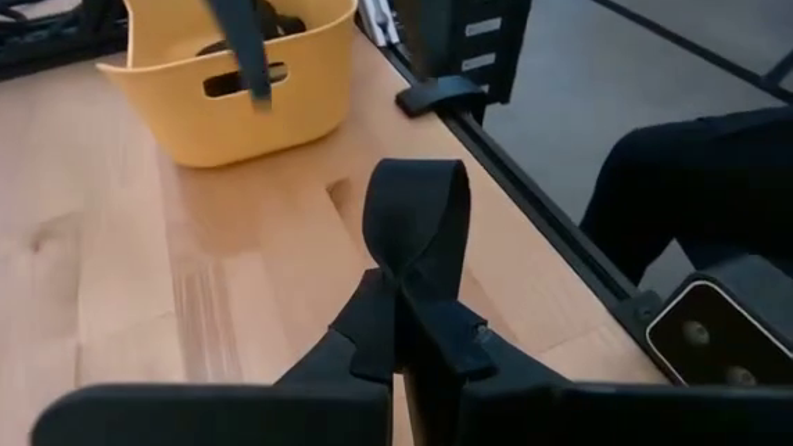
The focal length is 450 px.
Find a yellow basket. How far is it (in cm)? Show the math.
Location: (232, 99)
Endpoints: (96, 67), (351, 67)
Span in pixels = 351 - 96 = 255 px
Real span ~ 13.4 cm
Distance = focal length * real span / span in pixels = 450 * 13.4 / 255 = 23.6 cm
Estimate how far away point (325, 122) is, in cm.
28.0
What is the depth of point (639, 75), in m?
1.669
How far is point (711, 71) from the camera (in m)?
1.652
